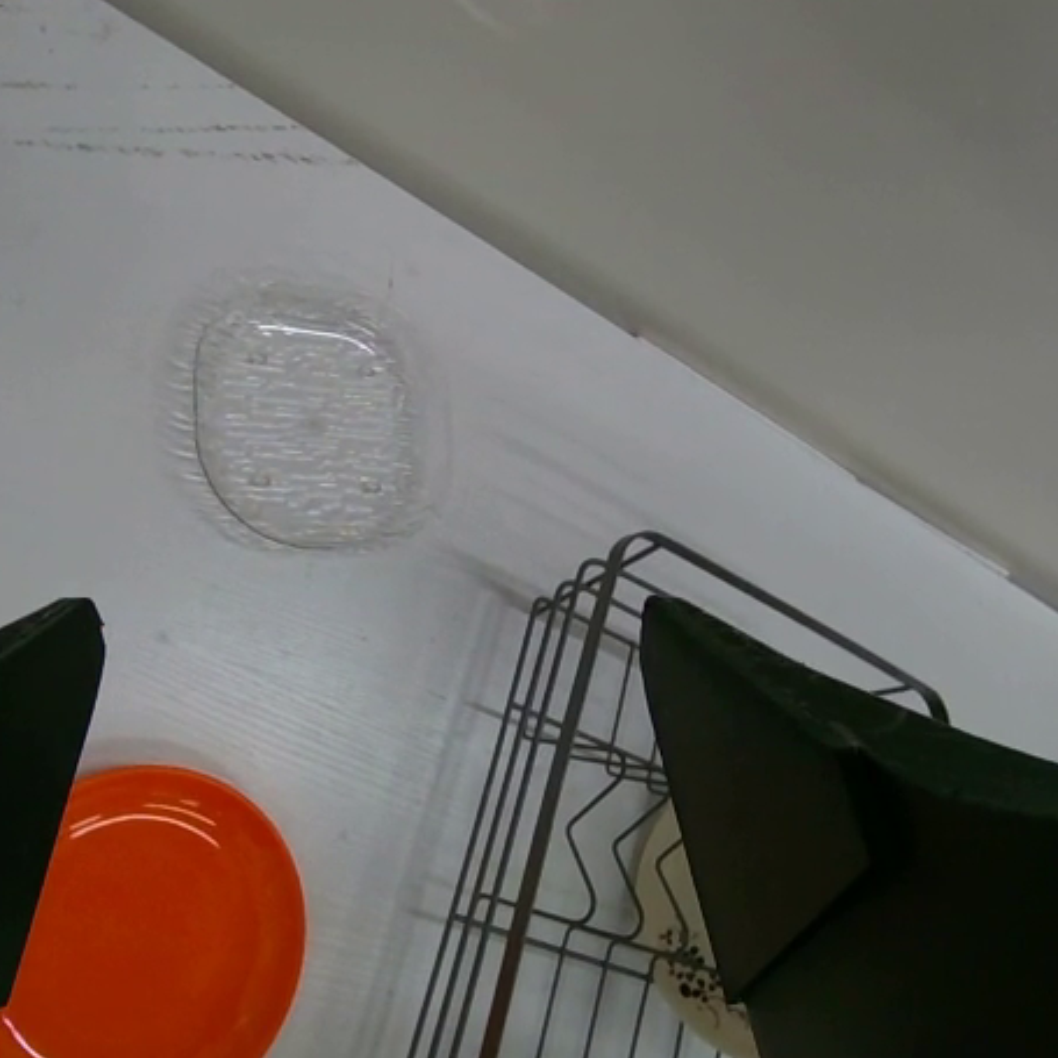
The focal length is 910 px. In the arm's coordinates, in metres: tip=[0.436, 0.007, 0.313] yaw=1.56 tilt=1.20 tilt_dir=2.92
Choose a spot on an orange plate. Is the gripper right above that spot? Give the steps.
Orange plate: at (168, 928)
Where the gripper would land: (77, 709)
Gap right in the picture ≈ 0.046 m
Gap up in the picture ≈ -0.094 m
Picture right, in the arm's axes = (cos(yaw), sin(yaw)) = (cos(1.56), sin(1.56)) = (0.011, 1.000)
Picture up, in the arm's axes = (-sin(yaw), cos(yaw)) = (-1.000, 0.011)
Move = gap right × picture right + gap up × picture up = 0.046 × (0.011, 1.000) + (-0.094) × (-1.000, 0.011) = (0.095, 0.045) m
Target = tip + move = (0.436, 0.007) + (0.095, 0.045) = (0.531, 0.052) m
Length of the move = √(0.095² + 0.045²) = 0.105 m
Lined up (within 0.02 m)? 0.105 ≥ 0.02, so no
